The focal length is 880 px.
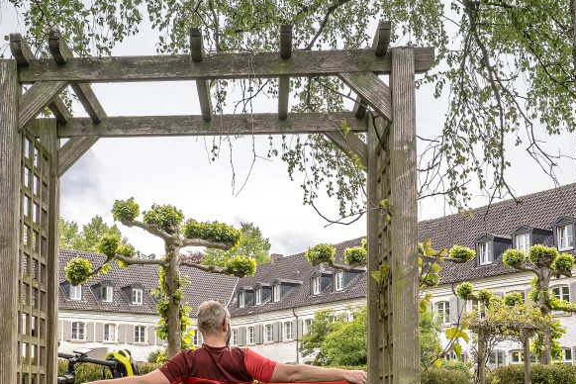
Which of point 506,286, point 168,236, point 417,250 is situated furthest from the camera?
point 506,286

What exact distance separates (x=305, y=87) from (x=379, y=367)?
5725mm

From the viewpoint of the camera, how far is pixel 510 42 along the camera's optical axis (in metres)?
10.3

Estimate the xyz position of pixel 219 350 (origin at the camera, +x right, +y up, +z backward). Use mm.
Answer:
(-460, -1065, -5816)

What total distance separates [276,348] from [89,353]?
46.1 meters

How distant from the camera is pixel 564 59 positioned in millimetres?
9599

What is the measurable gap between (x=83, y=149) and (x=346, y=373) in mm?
2253

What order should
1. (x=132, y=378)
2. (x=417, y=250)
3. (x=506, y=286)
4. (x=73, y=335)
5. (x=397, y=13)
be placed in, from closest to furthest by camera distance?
(x=417, y=250)
(x=132, y=378)
(x=397, y=13)
(x=506, y=286)
(x=73, y=335)

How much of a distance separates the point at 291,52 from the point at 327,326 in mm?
35242

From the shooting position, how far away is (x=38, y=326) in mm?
5118

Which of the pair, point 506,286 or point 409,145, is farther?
point 506,286

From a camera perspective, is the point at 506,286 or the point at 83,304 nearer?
the point at 506,286

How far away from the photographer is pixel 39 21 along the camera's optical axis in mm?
9553

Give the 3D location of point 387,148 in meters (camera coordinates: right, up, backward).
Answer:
(0.55, 0.24, -5.00)

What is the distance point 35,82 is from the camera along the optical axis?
4670mm

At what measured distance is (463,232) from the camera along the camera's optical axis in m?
41.2

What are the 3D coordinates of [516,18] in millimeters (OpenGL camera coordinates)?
(2404, 1832, -9671)

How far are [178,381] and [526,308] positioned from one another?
55.5 feet

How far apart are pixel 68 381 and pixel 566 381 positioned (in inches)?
703

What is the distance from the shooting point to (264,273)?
5468 cm

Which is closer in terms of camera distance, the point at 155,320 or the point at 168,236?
the point at 168,236

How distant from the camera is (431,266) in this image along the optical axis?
4.81m

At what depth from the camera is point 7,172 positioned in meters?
4.55
